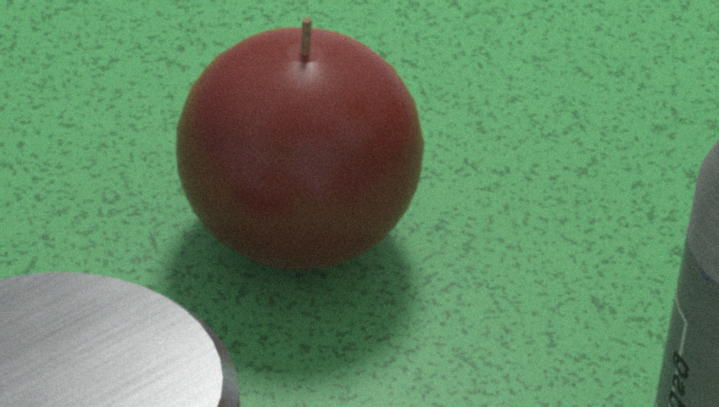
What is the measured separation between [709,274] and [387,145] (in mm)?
127

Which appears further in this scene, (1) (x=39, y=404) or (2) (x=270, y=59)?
(2) (x=270, y=59)

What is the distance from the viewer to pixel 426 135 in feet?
2.214

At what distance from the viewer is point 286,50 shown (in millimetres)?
595

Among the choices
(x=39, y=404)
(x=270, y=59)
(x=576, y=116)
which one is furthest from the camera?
(x=576, y=116)

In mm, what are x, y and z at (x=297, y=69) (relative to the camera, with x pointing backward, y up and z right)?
(-589, 35, -16)

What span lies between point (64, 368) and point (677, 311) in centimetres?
14.2

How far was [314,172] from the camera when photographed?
58.1 centimetres

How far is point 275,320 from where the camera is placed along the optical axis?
0.603 metres

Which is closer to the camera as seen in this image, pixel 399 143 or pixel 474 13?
pixel 399 143

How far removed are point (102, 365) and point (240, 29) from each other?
0.206 m

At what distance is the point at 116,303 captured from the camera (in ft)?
1.804

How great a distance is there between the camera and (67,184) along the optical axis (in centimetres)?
64.5

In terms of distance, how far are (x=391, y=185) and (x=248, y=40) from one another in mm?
56

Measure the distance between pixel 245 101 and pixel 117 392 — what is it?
96mm

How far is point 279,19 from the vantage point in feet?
2.364

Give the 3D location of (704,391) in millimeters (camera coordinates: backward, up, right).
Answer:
(-500, -41, 76)

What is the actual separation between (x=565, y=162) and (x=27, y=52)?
16.8cm

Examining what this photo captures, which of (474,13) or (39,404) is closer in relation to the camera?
(39,404)

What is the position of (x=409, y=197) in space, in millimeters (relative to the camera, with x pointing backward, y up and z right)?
(-604, 2, 13)

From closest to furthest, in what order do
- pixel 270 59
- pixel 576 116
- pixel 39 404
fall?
1. pixel 39 404
2. pixel 270 59
3. pixel 576 116

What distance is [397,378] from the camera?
58.7 cm

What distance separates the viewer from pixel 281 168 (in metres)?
0.581
